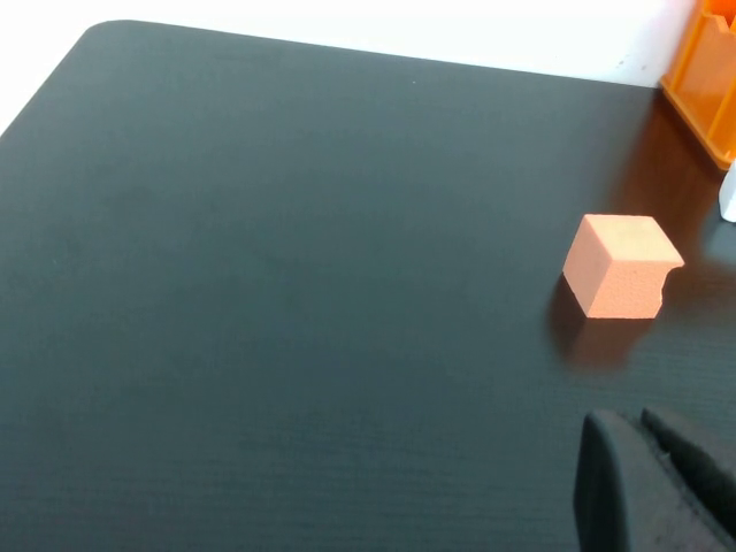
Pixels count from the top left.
Prompt: Estimate the distance from the camera to the nearby cube at (621, 268). Report lengths in cm.
Response: 32.2 cm

Prompt: Teleop here, how wide is the nearby cube at (621, 268) so I can set the jaws? Report lengths in cm.
Response: 5.6 cm

